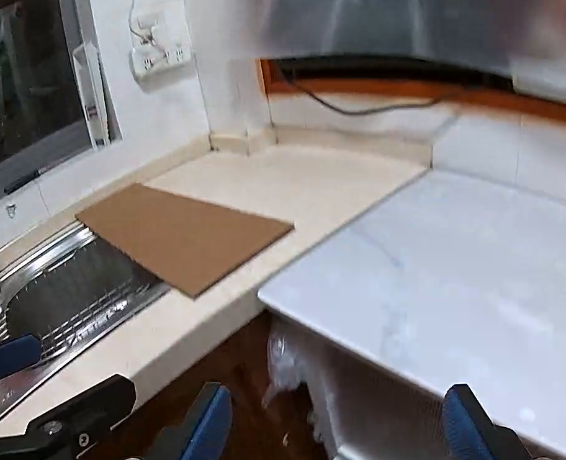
Q1. Distance of the spot at pixel (472, 102) from the lens?
a) 605 mm b) 334 mm
A1. a)

Q2. Is the spot at pixel (40, 151) nearer than 500 mm to the camera or not?
a) No b) Yes
A2. a)

Q3. What's the z-distance of the spot at pixel (156, 86) from the camera?
a) 264 mm b) 522 mm c) 1030 mm
A3. c)

Q4. Does the spot at pixel (531, 170) lie beyond 360 mm of the camera?
a) Yes b) No
A4. a)

Q5. Pick the farther one: the spot at pixel (164, 148) or the spot at pixel (234, 370).
a) the spot at pixel (234, 370) b) the spot at pixel (164, 148)
A5. b)

Q6. How far into the scene is the spot at pixel (547, 393), counting from the camera?
a) 282 mm b) 617 mm c) 913 mm d) 417 mm
A6. a)

Q7. How far apart, point to point, are the spot at pixel (40, 151) and the spot at pixel (472, 102)?
a) 483 mm b) 1057 mm
A7. b)

